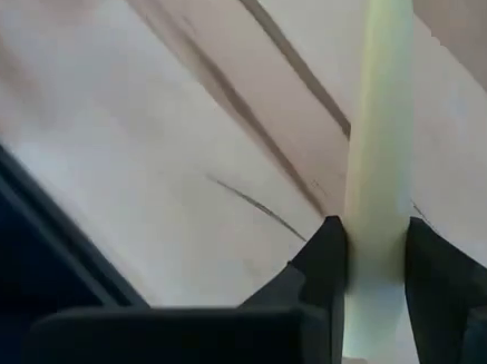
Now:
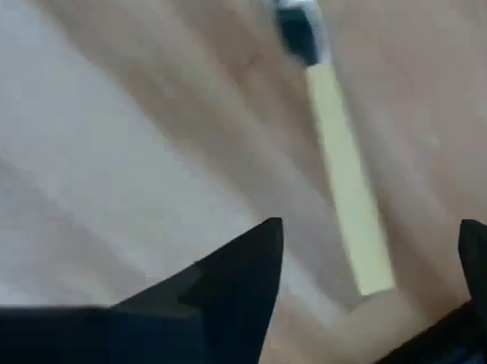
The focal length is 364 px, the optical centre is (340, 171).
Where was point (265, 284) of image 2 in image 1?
on the gripper
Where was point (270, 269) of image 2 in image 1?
on the gripper
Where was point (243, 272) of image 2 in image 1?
on the gripper
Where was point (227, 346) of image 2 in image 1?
on the gripper
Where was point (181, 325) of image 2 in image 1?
on the gripper
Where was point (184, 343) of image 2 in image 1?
on the gripper
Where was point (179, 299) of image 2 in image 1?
on the gripper
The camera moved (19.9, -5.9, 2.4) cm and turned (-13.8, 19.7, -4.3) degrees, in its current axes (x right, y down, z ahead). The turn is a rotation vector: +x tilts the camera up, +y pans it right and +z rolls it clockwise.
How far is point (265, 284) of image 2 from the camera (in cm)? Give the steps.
Same point in image 1: it moves with the camera, so can't triangulate
Estimated depth ≈ 8.6 cm
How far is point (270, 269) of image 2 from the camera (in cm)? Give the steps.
Same point in image 1: it moves with the camera, so can't triangulate
Estimated depth ≈ 9.0 cm
